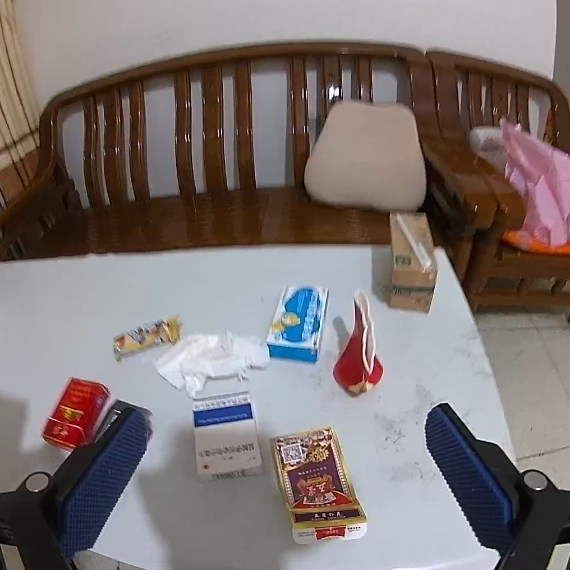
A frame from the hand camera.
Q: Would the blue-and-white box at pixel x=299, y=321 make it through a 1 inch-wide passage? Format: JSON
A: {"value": false}
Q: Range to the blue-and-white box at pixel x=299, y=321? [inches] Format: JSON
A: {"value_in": 16.1}
